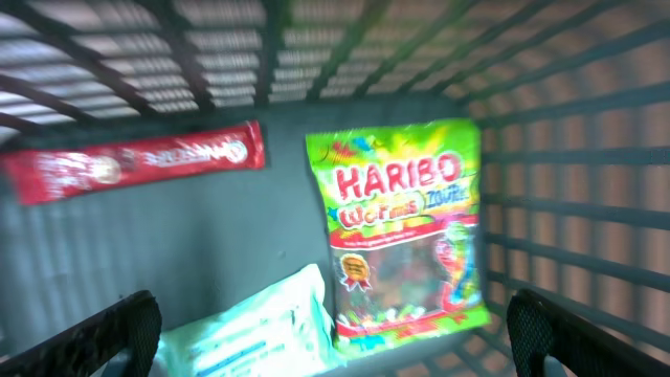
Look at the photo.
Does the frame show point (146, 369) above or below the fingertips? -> below
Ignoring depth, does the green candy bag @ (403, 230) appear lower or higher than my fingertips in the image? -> higher
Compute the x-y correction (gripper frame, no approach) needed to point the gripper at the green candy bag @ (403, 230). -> right by 5.3 cm, down by 7.2 cm
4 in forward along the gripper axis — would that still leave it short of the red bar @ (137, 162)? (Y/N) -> Y
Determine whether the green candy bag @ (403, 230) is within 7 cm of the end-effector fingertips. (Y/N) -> N
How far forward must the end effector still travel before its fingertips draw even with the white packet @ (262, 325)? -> roughly 10.8 cm
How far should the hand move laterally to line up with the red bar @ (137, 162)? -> left by 13.1 cm
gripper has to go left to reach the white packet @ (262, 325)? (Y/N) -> Y
